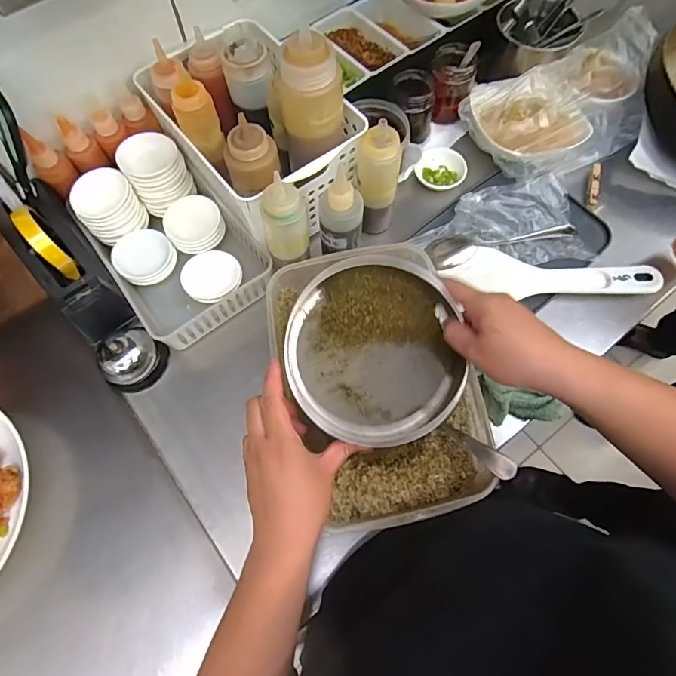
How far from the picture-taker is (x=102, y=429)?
20.53 inches

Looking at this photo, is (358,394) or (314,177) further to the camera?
(314,177)

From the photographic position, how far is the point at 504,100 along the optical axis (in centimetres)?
60.9

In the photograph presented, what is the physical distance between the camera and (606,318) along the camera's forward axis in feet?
1.823

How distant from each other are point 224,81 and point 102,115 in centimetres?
15.6

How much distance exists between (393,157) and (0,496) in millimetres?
552

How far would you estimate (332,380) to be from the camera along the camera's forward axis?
43.3 cm

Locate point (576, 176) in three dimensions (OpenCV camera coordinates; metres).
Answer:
(0.358, -0.242, 0.660)

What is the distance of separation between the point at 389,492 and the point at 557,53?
0.663 meters

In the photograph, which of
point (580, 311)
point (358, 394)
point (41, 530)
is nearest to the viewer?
point (358, 394)

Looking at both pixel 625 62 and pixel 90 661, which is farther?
pixel 625 62

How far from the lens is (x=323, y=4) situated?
60.9 cm

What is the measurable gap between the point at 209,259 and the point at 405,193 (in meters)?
0.302

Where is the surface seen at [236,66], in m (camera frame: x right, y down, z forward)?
(-0.120, -0.320, 0.519)

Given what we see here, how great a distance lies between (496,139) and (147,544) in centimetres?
66.4

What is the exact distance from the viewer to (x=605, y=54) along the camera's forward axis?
627mm

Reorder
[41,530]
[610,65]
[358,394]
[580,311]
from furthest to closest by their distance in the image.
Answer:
[610,65] > [580,311] > [41,530] > [358,394]

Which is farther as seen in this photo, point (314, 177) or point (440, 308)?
point (314, 177)

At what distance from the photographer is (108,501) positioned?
0.490m

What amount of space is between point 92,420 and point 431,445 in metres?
0.398

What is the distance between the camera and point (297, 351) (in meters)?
0.431

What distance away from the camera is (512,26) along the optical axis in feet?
2.018

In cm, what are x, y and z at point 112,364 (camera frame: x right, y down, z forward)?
(-26.3, 3.1, 51.4)
